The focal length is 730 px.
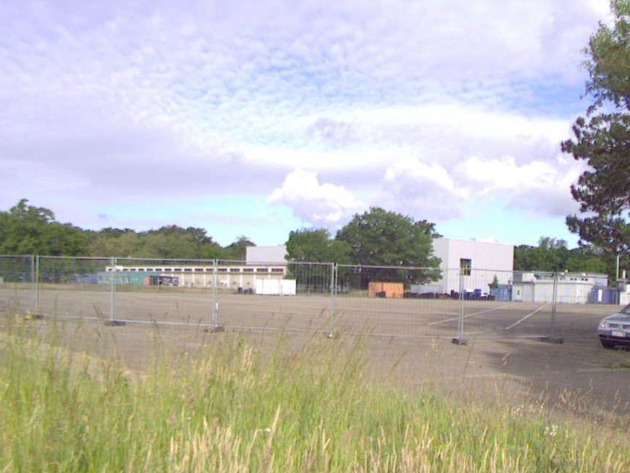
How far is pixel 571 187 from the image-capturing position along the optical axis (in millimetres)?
26029

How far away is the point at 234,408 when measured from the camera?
5.22 meters

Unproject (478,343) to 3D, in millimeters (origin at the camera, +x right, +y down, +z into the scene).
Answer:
(4286, 2684, 18631)

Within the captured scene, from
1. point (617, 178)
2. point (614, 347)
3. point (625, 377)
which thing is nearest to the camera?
point (625, 377)

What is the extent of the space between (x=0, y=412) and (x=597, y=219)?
22027 millimetres

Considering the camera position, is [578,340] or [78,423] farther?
[578,340]

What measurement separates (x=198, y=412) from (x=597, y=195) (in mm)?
20903

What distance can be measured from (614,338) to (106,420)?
659 inches

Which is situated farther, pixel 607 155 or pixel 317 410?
pixel 607 155

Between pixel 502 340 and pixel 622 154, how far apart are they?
24.0 feet

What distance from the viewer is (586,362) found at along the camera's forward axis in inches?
599

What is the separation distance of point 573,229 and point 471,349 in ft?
27.6

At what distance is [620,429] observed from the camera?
7.61 meters

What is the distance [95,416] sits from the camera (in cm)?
507

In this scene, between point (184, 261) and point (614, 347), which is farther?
point (184, 261)

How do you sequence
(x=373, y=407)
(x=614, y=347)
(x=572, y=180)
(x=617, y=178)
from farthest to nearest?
1. (x=572, y=180)
2. (x=617, y=178)
3. (x=614, y=347)
4. (x=373, y=407)

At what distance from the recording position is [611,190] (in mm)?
22903

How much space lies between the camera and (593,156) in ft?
75.8

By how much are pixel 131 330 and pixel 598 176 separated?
48.9 ft

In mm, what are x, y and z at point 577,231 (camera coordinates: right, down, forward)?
(8690, -166, 23527)

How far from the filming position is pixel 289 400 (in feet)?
15.9

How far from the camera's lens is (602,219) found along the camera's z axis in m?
22.9

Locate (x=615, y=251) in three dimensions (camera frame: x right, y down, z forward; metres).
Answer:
(9.69, 0.47, 22.76)
